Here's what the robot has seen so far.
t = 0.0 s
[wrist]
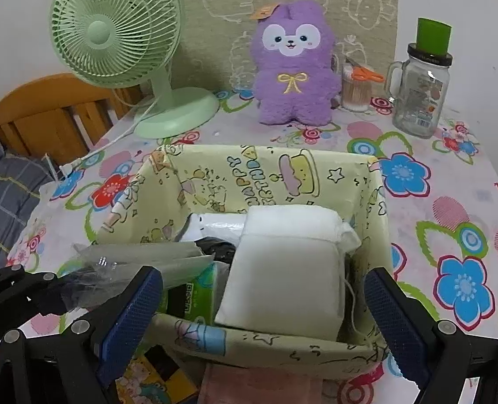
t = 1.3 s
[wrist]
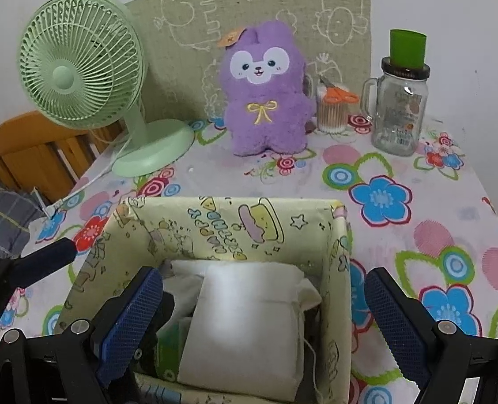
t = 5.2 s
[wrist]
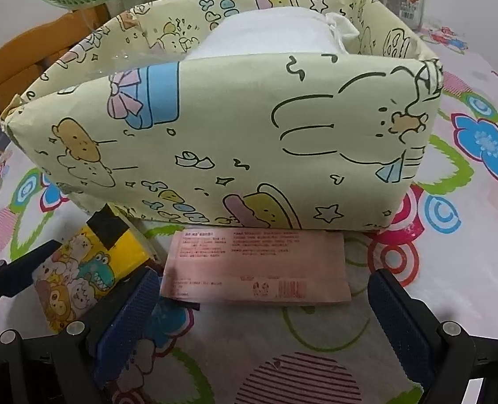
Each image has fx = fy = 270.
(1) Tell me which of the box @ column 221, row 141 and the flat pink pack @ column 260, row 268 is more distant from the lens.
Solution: the flat pink pack
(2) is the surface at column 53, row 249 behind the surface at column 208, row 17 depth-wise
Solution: no
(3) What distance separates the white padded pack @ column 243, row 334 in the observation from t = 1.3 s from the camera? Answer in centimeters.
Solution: 14.2 centimeters
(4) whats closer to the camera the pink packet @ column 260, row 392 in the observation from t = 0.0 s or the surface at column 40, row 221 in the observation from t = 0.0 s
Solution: the pink packet @ column 260, row 392 in the observation from t = 0.0 s
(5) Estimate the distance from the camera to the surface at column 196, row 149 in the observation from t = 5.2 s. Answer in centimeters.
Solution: 9.5 centimeters
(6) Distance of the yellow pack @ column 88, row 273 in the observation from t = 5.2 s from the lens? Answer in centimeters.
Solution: 12.0 centimeters
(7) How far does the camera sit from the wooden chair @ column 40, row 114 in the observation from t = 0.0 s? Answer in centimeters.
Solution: 67.3 centimeters
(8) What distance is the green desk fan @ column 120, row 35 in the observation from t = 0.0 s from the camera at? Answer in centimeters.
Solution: 27.6 centimeters
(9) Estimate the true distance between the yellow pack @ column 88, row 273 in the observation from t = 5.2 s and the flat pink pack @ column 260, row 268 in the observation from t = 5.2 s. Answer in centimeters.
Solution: 8.9 centimeters
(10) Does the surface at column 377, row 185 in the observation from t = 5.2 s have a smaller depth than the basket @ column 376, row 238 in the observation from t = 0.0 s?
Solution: yes
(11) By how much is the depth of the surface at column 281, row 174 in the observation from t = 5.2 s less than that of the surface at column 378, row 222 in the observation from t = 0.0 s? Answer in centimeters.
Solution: 5.7 centimeters
